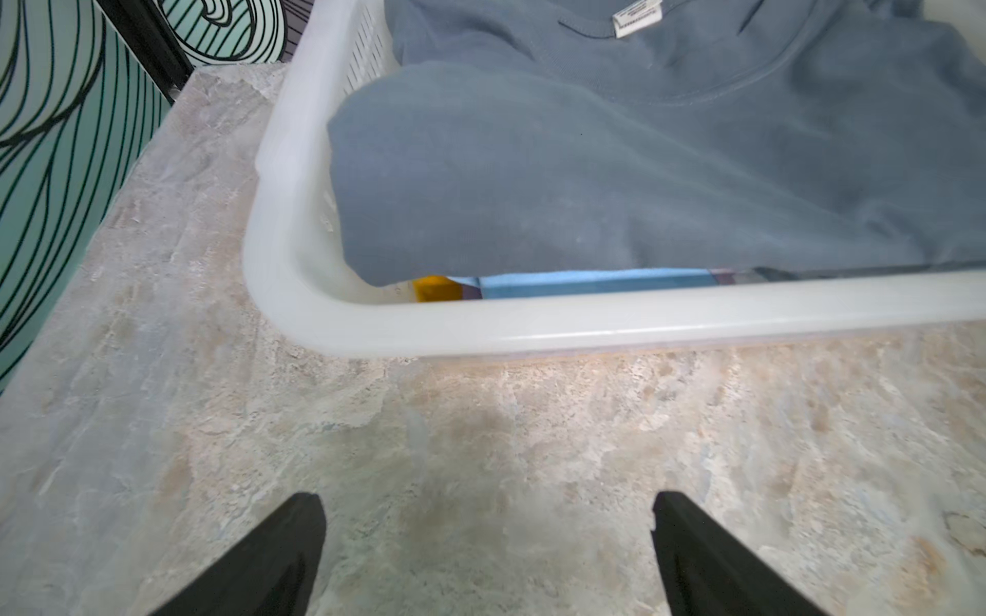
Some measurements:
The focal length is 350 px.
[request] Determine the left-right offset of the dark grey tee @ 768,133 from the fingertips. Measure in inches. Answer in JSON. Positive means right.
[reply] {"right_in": 5.2}
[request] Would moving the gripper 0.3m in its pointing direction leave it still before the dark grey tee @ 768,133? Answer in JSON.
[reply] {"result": false}
